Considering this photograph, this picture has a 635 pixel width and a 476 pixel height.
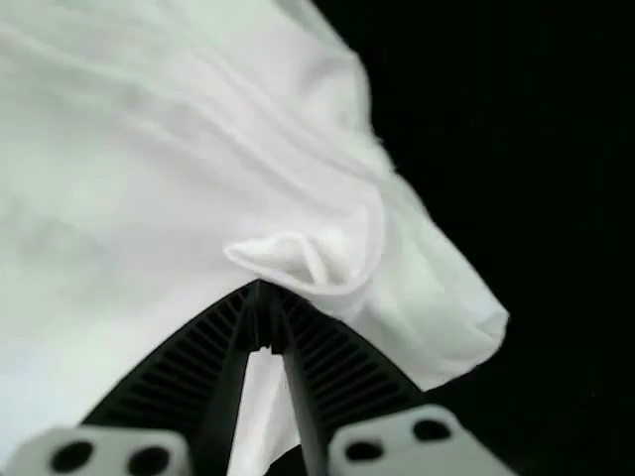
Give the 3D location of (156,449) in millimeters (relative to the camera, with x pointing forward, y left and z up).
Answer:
(81, 27, -39)

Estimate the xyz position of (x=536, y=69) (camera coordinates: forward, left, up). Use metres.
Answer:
(0.105, -0.053, 0.037)

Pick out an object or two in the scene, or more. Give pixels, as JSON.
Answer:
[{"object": "white shirt", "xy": [150, 158]}]

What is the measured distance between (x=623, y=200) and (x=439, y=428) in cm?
7.9

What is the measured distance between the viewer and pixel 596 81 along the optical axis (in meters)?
0.105

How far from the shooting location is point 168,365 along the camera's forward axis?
10.5 cm

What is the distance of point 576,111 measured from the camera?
0.108m

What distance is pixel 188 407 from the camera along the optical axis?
9.6 centimetres

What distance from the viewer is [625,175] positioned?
115 millimetres

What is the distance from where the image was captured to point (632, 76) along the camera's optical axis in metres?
0.104

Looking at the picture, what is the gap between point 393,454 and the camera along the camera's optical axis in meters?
0.081

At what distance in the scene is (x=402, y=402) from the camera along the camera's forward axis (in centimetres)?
10.0
